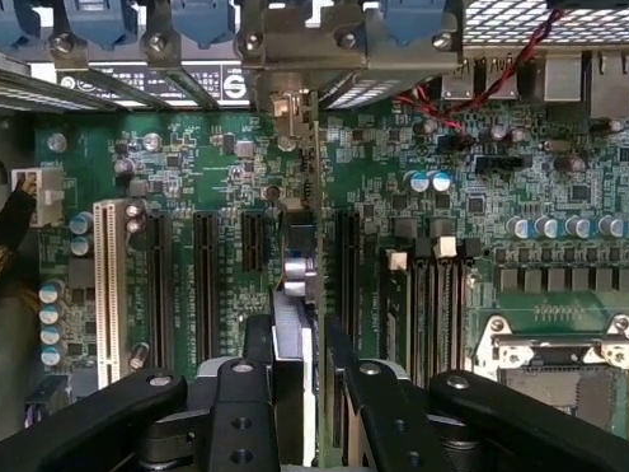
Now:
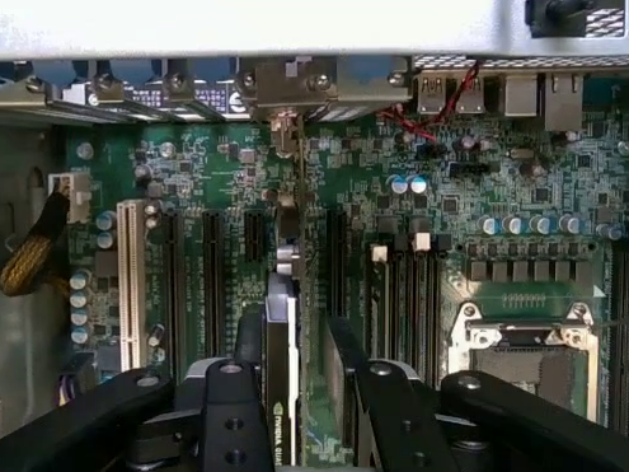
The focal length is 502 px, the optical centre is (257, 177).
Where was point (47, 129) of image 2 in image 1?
[10, 116]
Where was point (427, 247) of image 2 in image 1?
[453, 253]
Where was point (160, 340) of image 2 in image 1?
[144, 361]
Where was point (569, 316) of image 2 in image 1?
[610, 330]
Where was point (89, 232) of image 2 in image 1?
[62, 236]
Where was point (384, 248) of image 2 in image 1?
[403, 255]
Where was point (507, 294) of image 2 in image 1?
[540, 306]
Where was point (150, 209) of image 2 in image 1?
[132, 210]
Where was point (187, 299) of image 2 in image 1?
[175, 313]
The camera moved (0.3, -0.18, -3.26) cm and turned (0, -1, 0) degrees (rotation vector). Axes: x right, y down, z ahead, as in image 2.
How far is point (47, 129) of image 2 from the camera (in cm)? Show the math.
Match in image 1: (10, 116)
Lens distortion: small
Corrected for the turn = (10, 116) rotated by (0, 1, 0) degrees = (21, 117)
Shift in x = 21 - 47 = -26 px
Pixels from centre = 21 - 257 = -236 px
Depth = (focal length * move right - pixels from centre * move ahead) / shift = (502 * 0.3 - (-236) * (-3.26)) / (-26) = (150.6 - 769.36) / (-26) = -618.76 / (-26) = 23.8 cm
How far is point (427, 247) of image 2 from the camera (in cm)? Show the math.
Match in image 1: (453, 253)
Lens distortion: small
Corrected for the turn = (453, 253) rotated by (0, 1, 0) degrees = (463, 254)
Shift in x = 463 - 427 = 36 px
Pixels from centre = 463 - 257 = 206 px
Depth = (focal length * move right - pixels from centre * move ahead) / shift = (502 * 0.3 - 206 * (-3.26)) / 36 = (150.6 - (-671.56)) / 36 = 822.16 / 36 = 22.8 cm
